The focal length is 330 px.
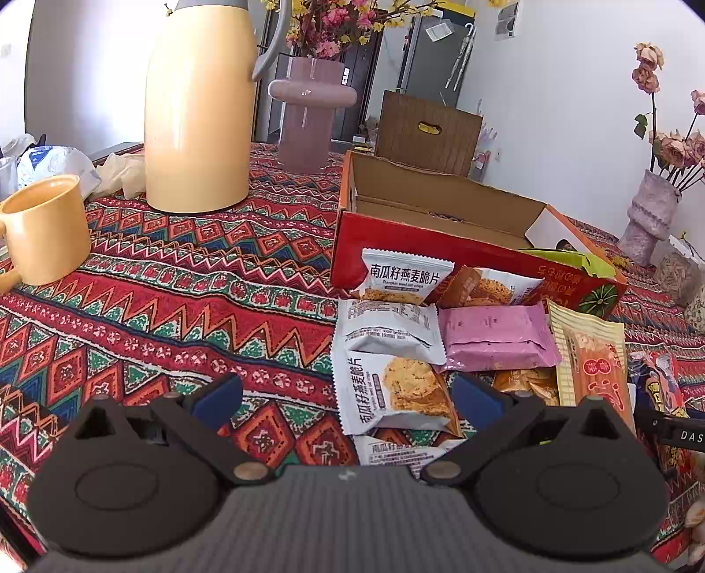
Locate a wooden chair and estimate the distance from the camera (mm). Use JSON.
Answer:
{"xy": [427, 132], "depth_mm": 1127}

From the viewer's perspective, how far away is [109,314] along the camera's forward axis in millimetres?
201

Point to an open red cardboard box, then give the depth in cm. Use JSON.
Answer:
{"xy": [411, 236], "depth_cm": 24.4}

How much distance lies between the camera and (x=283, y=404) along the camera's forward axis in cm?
17.8

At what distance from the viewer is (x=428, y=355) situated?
0.21 meters

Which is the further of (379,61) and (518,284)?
(379,61)

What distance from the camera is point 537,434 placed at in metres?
0.08

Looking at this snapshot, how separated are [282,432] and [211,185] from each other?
288mm

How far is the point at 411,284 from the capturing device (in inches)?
9.00

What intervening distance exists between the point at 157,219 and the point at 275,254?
15.9cm

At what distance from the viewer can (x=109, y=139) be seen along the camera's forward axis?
2292mm

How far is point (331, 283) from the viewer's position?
0.28 m

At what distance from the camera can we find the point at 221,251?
29.4cm

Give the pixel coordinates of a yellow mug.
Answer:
(43, 229)

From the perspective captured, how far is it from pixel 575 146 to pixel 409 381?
1.42 metres

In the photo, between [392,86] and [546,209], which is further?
[392,86]

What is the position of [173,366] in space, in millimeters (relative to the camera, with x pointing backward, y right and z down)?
(-183, -110, 46)

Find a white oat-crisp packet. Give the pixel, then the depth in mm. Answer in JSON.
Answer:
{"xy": [392, 392], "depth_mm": 186}

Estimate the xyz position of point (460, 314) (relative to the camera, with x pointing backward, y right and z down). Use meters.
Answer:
(-0.252, 0.089, 0.016)

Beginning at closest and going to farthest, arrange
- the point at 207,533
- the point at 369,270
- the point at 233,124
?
the point at 207,533
the point at 369,270
the point at 233,124

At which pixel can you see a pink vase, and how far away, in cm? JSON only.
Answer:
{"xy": [308, 114], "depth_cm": 47.2}

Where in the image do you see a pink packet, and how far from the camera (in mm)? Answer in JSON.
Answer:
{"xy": [493, 339], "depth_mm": 215}

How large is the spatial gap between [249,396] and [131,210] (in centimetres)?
30.6
